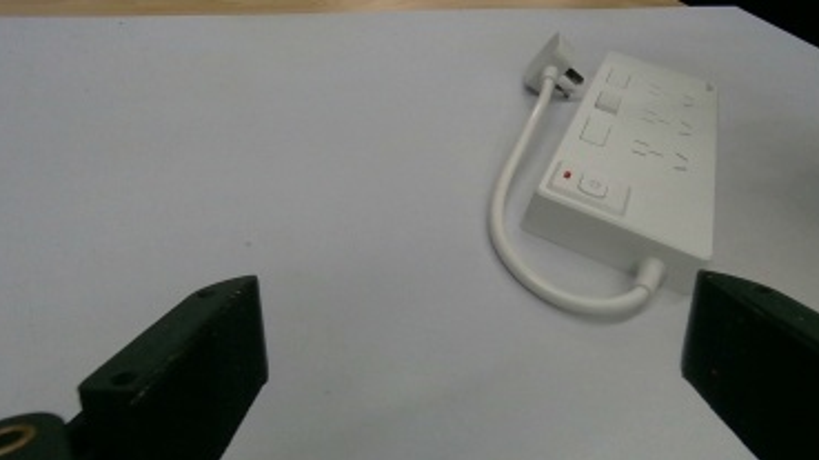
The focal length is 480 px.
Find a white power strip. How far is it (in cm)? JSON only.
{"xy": [622, 205], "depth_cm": 23.2}
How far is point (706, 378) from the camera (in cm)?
9.0
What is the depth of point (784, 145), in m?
0.360
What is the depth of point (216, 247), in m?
0.210
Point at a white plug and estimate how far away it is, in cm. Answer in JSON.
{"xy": [555, 56], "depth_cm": 33.2}
